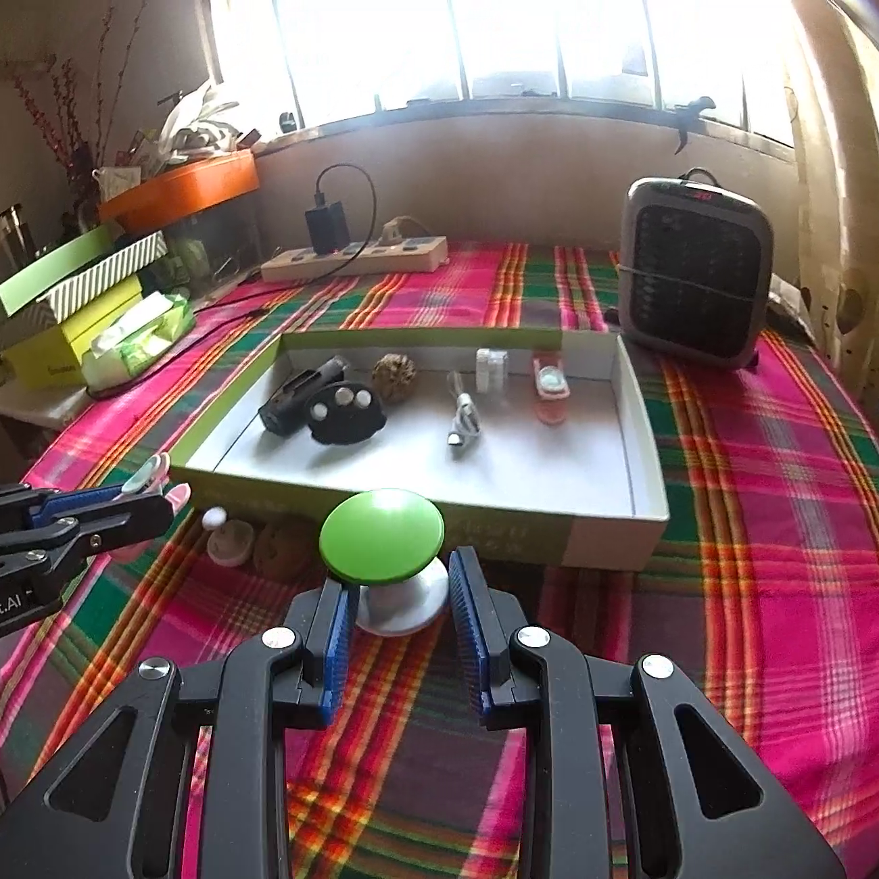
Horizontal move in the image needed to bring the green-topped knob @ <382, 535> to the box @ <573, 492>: right.
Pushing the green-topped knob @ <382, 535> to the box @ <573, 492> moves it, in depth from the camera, farther
